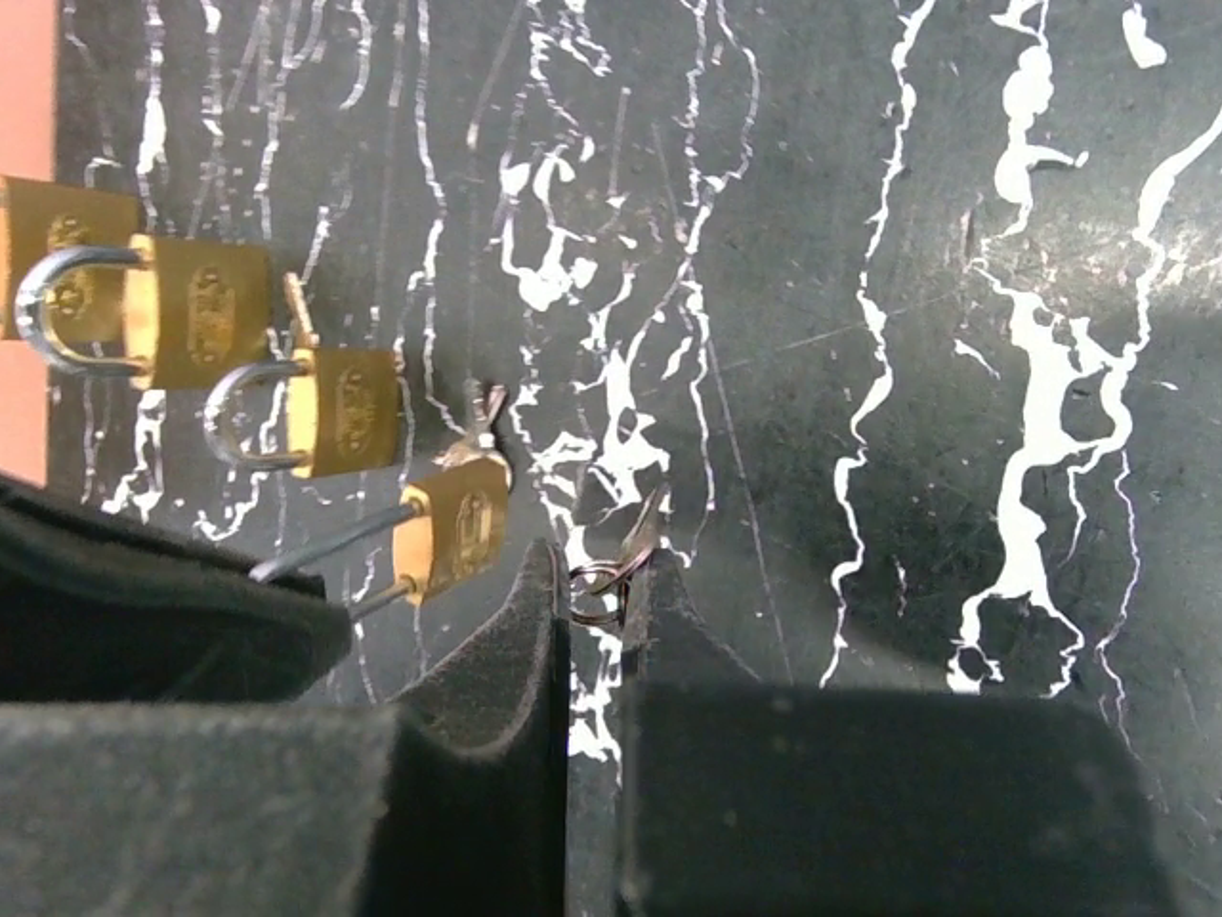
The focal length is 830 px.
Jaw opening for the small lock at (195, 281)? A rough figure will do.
5 centimeters
